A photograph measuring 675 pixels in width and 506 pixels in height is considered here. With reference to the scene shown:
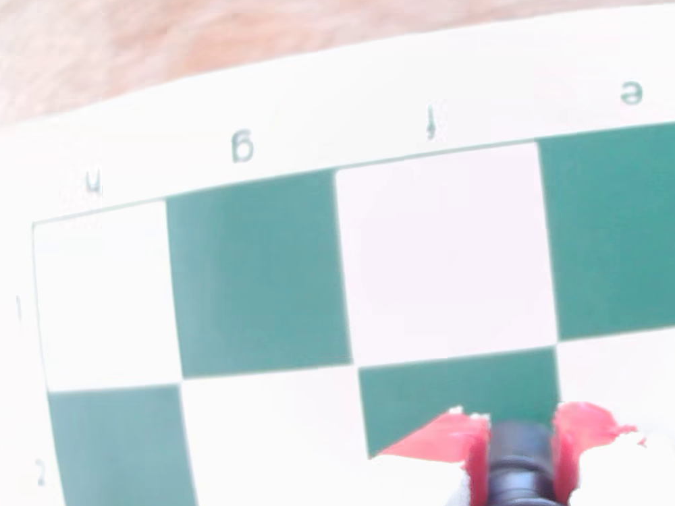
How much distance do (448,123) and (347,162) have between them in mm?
21

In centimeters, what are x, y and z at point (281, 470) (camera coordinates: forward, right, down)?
(16.1, -1.2, 4.3)

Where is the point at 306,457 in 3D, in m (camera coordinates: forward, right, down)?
(0.160, -0.007, 0.040)

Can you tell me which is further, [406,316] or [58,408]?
[58,408]

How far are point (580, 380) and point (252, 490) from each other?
0.069 metres

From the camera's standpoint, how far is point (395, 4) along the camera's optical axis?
159 millimetres

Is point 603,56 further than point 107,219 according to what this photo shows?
No

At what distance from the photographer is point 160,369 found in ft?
0.555

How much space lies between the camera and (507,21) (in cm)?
15.2

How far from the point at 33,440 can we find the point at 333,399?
0.078 meters

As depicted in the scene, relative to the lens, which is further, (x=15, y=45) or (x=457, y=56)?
(x=15, y=45)

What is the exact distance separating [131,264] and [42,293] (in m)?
0.026

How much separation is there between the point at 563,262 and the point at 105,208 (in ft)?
0.318

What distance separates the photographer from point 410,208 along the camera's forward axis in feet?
0.511

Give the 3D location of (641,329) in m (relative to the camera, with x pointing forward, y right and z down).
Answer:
(0.143, 0.054, 0.014)

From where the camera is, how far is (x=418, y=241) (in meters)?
0.155

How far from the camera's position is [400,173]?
0.157 metres

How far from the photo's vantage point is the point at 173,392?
0.168 m

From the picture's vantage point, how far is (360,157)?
0.159 m

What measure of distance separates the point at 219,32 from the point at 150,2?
21 millimetres

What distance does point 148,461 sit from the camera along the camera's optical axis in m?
0.169
